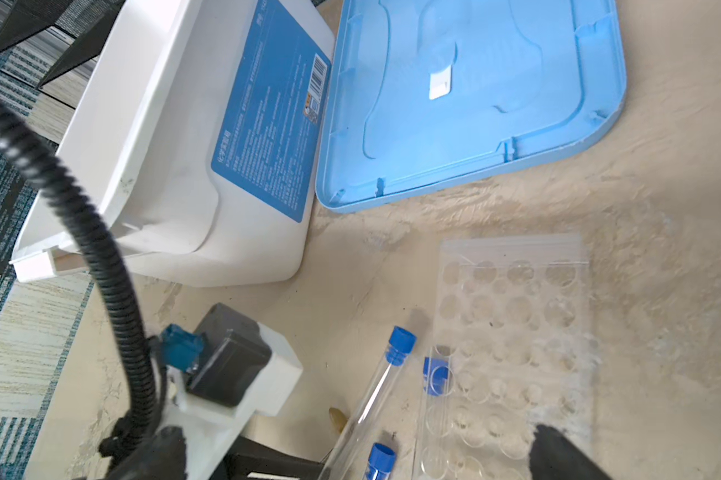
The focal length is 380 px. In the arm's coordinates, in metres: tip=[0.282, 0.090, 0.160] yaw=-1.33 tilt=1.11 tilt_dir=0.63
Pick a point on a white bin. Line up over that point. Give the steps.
White bin: pixel (196, 229)
Where the gripper would land: (525, 458)
Gap right in the picture ≈ -0.161 m
Gap up in the picture ≈ 0.133 m
Picture right, in the arm's axes = (cos(yaw), sin(yaw)) = (cos(-1.33), sin(-1.33)) = (0.238, -0.971)
Picture up, in the arm's axes = (-sin(yaw), cos(yaw)) = (0.971, 0.238)
Move = gap right × picture right + gap up × picture up = -0.161 × (0.238, -0.971) + 0.133 × (0.971, 0.238) = (0.091, 0.188) m
Target = tip + move = (0.282, 0.090) + (0.091, 0.188) = (0.373, 0.278) m
Distance to move = √(0.091² + 0.188²) = 0.209 m
Lined up before the move (within 0.02 m)? 0.209 ≥ 0.02, so no
